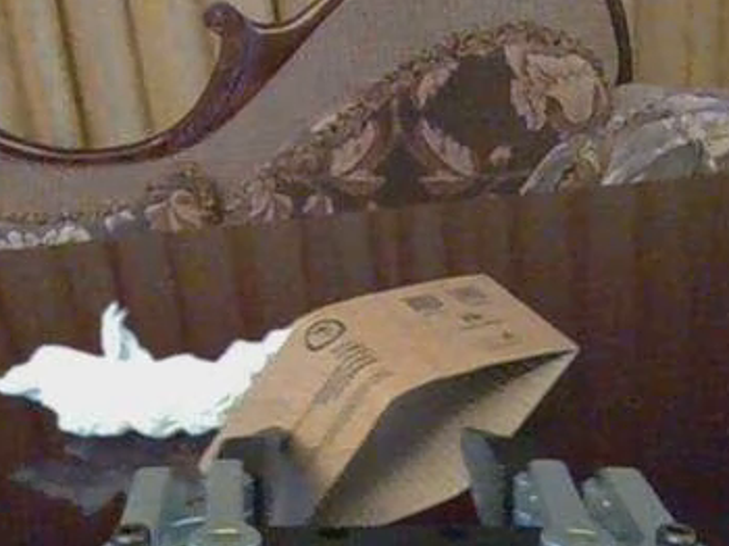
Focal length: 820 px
### Compared with pixel <467, 65>, is pixel <719, 349> farther from the camera? Write 1 for yes and 0 for no.
0

### Range to the white scrap at <126, 388>?
27.8 centimeters.

### Camera-to-pixel <515, 228> range?
48.9 centimeters.

### what is distance of pixel <582, 249> to the camera
43.7 centimeters.

### Tell me how far into the scene pixel <434, 23> sits, measured from the camera.
156.7 centimeters.

### Can you measure pixel <719, 349> to the white scrap at <126, 388>?
22.1 centimeters.

